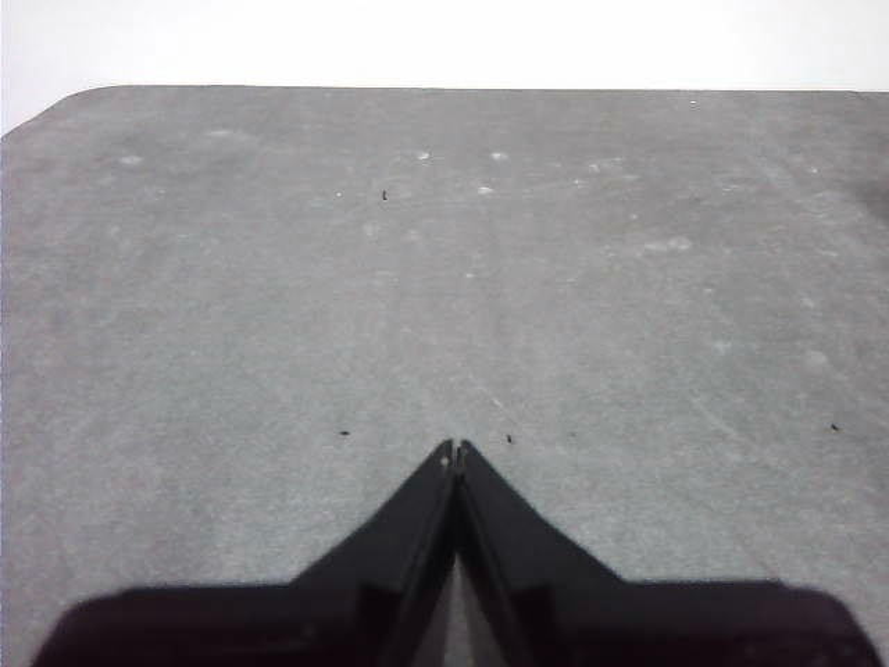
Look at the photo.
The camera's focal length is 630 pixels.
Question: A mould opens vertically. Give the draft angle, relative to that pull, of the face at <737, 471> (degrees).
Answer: about 90°

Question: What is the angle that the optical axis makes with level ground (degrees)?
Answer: about 37°

